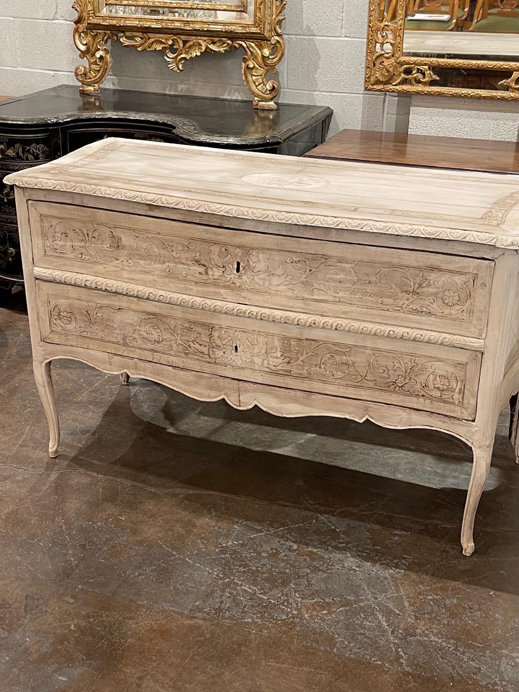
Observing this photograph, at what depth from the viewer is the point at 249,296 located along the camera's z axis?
2.23 metres

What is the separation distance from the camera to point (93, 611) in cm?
209

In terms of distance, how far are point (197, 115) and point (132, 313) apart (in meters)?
1.49

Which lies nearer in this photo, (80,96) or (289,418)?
(289,418)

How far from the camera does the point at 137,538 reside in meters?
2.37

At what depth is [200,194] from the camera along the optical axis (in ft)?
7.28

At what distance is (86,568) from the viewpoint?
2250 millimetres

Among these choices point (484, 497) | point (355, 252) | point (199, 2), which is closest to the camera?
point (355, 252)

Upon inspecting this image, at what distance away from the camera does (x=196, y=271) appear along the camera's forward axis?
227 centimetres

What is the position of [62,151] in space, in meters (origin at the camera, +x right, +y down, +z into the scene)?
(-0.86, -0.85, 3.62)

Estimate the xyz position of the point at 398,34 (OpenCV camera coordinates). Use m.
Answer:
(0.59, -1.31, 3.46)

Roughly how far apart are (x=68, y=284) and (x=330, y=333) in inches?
32.5

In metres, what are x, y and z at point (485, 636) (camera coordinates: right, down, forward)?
(0.56, 0.72, 2.03)

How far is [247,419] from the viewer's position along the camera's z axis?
10.0ft

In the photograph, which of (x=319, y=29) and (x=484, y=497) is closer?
(x=484, y=497)

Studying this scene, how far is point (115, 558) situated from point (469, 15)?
2.52 metres

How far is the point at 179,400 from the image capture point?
10.4 ft

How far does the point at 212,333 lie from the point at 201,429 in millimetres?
727

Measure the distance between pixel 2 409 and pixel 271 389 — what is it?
4.14 feet

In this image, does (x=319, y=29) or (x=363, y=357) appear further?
(x=319, y=29)

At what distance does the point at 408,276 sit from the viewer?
2058mm

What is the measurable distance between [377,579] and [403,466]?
0.60 m

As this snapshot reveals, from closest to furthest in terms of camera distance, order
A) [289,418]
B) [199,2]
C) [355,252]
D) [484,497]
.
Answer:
[355,252], [484,497], [289,418], [199,2]
